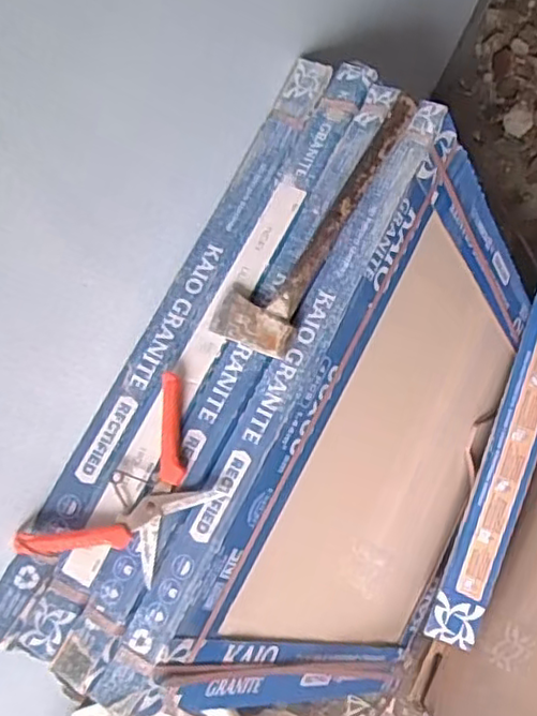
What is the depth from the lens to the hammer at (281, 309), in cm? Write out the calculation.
Opposite edges: (401, 93), (261, 354)
Actual span across the line of sight ≈ 27.1 cm
Span in the image = √((401 − 261)² + (354 − 93)²) = 296 px
Focal length ≈ 680 px
Distance = focal length × actual span ÷ span in the image = 680 × 27.1 ÷ 296 = 62.3 cm
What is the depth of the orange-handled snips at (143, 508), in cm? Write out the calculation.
Opposite edges: (180, 379), (19, 555)
Actual span across the line of sight ≈ 20.3 cm
Span in the image = √((180 − 19)² + (555 − 379)²) = 239 px
Distance = focal length × actual span ÷ span in the image = 680 × 20.3 ÷ 239 = 57.8 cm
